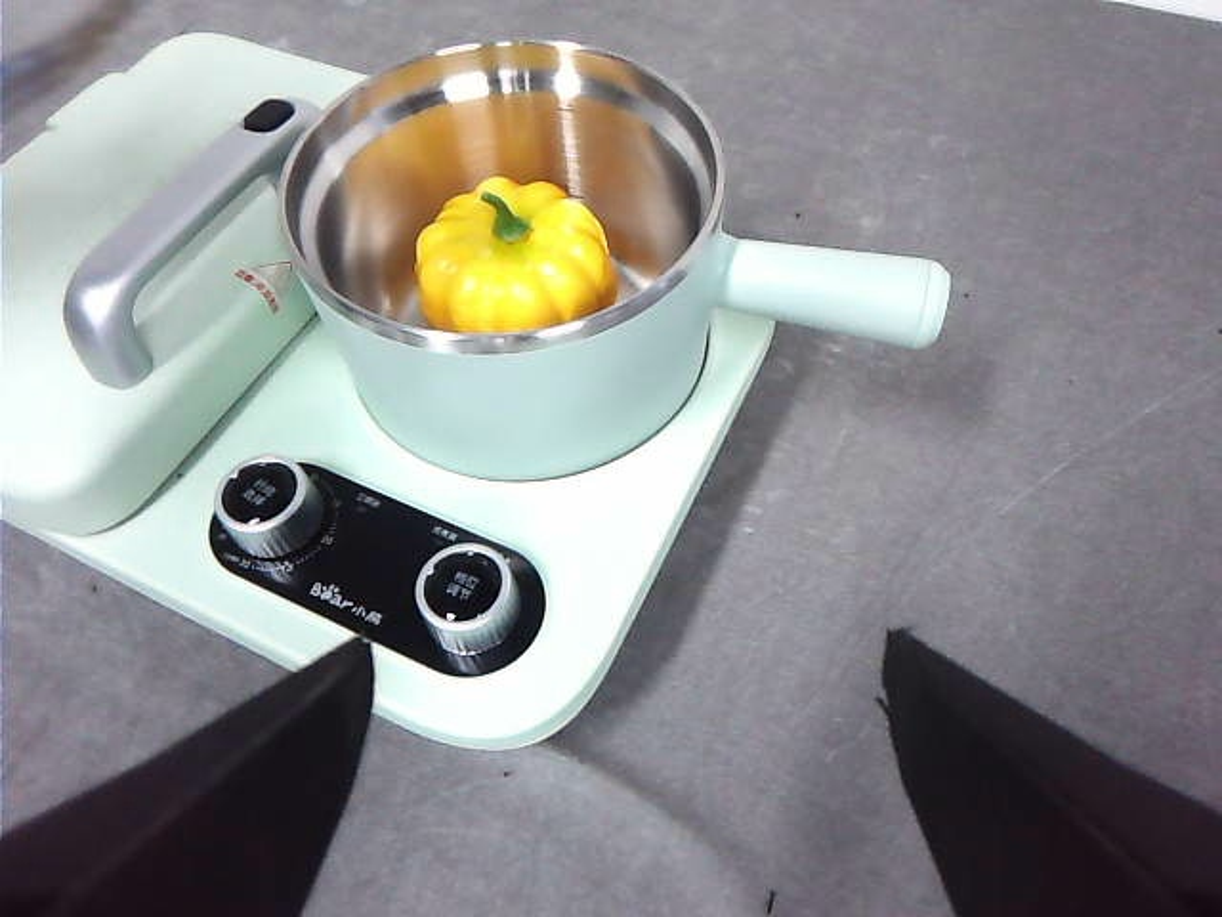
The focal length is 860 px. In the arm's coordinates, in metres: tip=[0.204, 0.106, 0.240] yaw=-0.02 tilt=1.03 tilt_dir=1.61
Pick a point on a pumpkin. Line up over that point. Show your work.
Pumpkin: at (512, 255)
Where the gripper would land: below the picture
Error right in the picture ≈ -0.054 m
Error up in the picture ≈ 0.211 m
Picture right, in the arm's axes = (cos(yaw), sin(yaw)) = (cos(-0.02), sin(-0.02)) = (1.000, -0.020)
Picture up, in the arm's axes = (-sin(yaw), cos(yaw)) = (0.020, 1.000)
Move = error right × picture right + error up × picture up = -0.054 × (1.000, -0.020) + 0.211 × (0.020, 1.000) = (-0.050, 0.212) m
New position = tip + move = (0.204, 0.106) + (-0.050, 0.212) = (0.154, 0.318) m
Distance to move = √((-0.050)² + 0.212²) = 0.218 m
Lined up already (within 0.02 m)? 0.218 ≥ 0.02, so no
